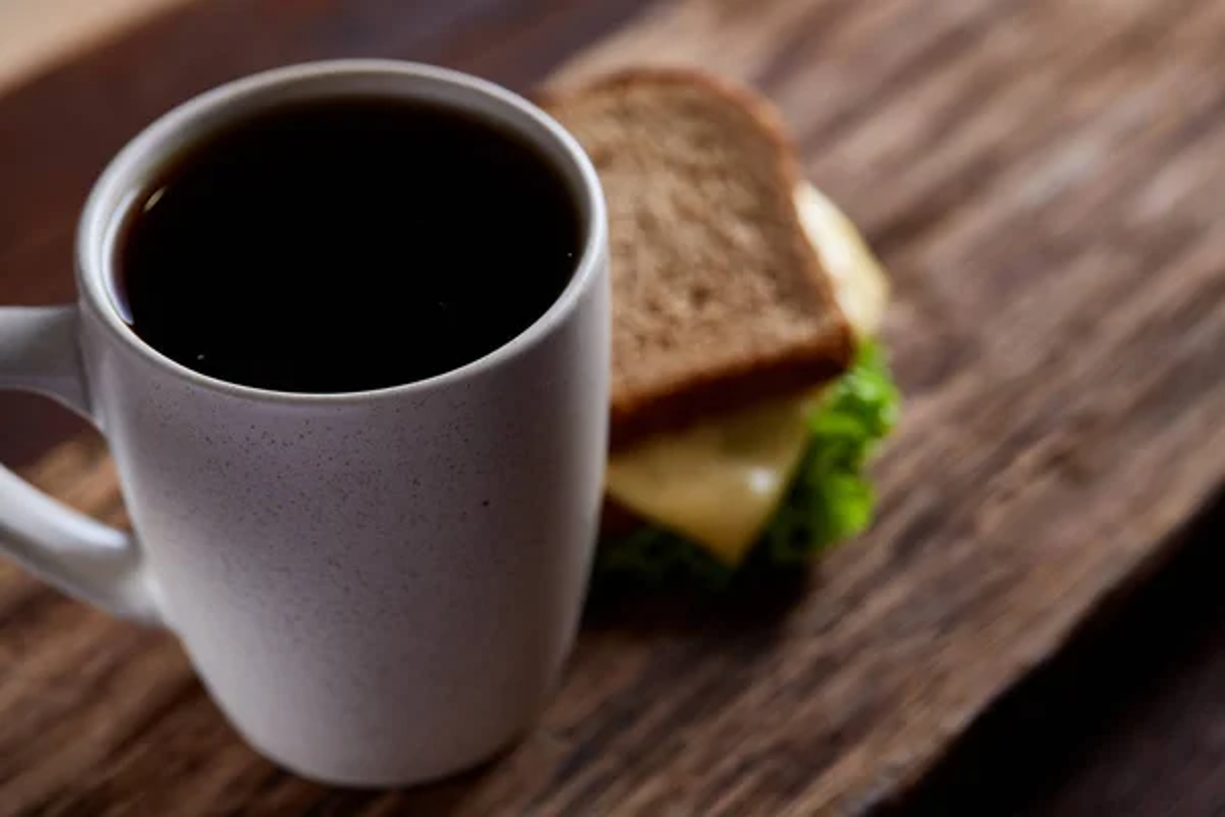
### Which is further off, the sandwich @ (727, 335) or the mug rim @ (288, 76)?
The sandwich.

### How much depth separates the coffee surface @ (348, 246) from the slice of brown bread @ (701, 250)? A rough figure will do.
4 inches.

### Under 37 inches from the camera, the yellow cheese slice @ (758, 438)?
Yes.

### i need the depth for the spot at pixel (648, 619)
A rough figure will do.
18 inches.

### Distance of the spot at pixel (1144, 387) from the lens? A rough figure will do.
20 inches.

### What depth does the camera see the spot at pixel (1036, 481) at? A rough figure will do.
19 inches.

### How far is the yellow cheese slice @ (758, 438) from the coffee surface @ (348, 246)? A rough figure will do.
5 inches.

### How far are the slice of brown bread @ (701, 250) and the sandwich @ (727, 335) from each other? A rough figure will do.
1 inch.

